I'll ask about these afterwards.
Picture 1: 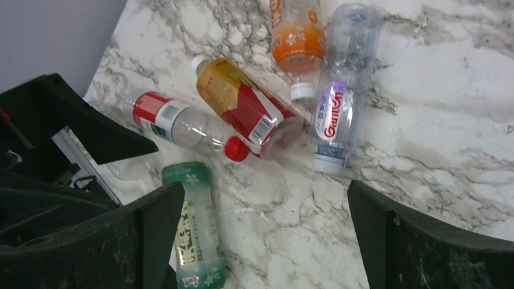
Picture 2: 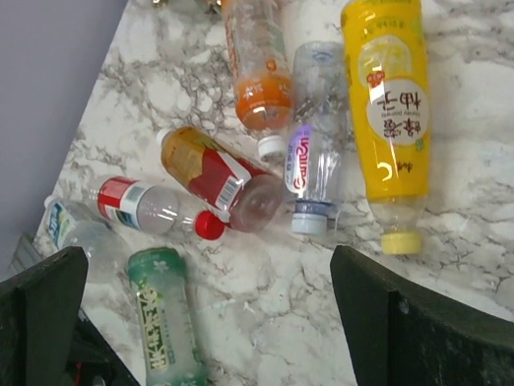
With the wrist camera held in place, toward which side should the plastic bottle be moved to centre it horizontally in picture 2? right
